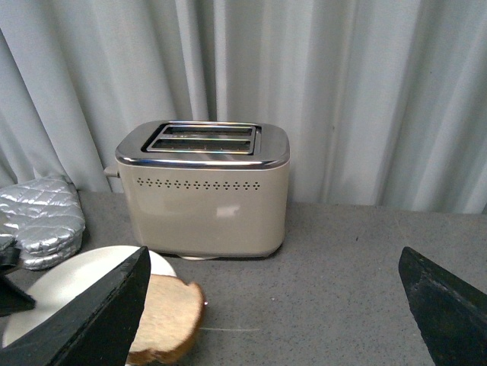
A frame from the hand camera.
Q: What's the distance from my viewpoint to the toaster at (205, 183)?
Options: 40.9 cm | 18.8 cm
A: 40.9 cm
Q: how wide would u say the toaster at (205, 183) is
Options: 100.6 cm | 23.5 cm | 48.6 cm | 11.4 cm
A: 23.5 cm
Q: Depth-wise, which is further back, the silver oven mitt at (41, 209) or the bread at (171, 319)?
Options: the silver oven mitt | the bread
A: the silver oven mitt
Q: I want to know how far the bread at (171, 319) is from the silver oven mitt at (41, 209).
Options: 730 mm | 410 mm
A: 410 mm
